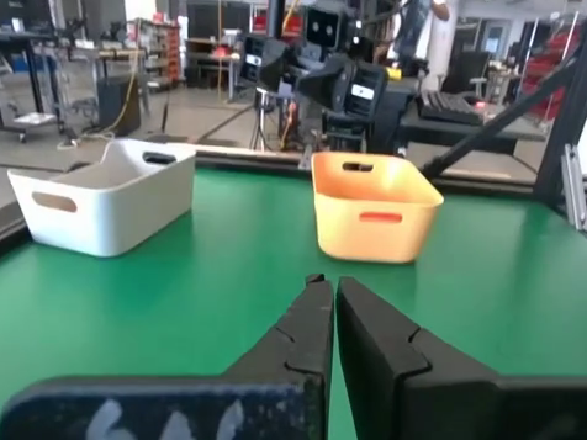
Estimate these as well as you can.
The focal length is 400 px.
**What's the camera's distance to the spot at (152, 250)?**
Approx. 47.7 centimetres

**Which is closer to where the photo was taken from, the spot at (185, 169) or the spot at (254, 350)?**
The spot at (254, 350)

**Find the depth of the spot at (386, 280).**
Approx. 45.3 centimetres

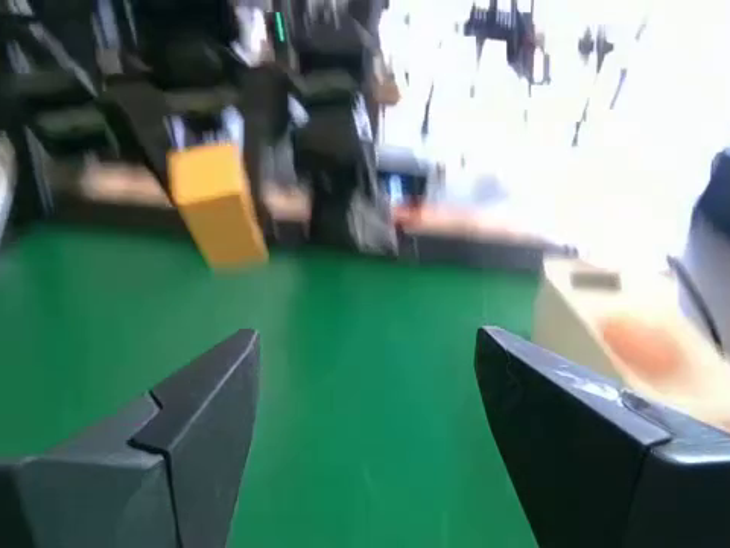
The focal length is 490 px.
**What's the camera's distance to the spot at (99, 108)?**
Approx. 24.5 centimetres

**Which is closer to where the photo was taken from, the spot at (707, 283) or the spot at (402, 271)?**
The spot at (402, 271)

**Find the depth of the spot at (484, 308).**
Approx. 56.2 centimetres

